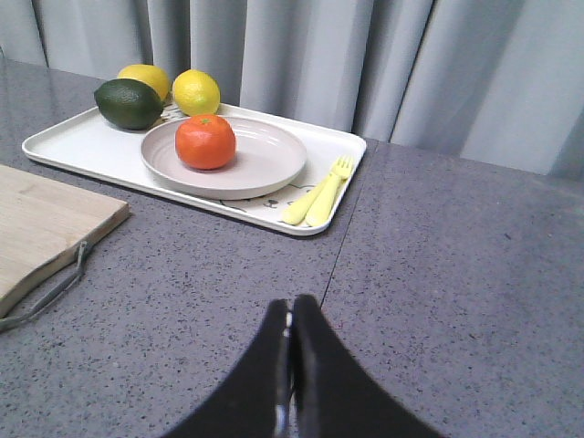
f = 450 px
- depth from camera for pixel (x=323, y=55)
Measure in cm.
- It's roughly 65.8 cm from the lens.
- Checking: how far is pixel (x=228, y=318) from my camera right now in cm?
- Pixel (x=228, y=318) sits about 35.5 cm away.
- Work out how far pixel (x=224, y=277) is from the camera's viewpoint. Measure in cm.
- That's 39.2 cm.
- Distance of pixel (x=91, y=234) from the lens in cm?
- 40.2 cm, roughly.
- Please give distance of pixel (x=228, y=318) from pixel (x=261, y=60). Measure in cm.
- Straight line: 45.4 cm.
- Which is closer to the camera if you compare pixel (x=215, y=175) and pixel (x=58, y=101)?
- pixel (x=215, y=175)
